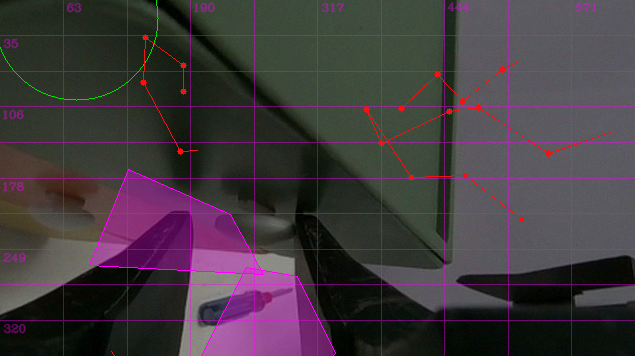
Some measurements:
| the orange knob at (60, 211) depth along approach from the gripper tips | 16 mm |
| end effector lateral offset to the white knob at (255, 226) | Right 4 mm |
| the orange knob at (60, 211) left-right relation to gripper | Left |
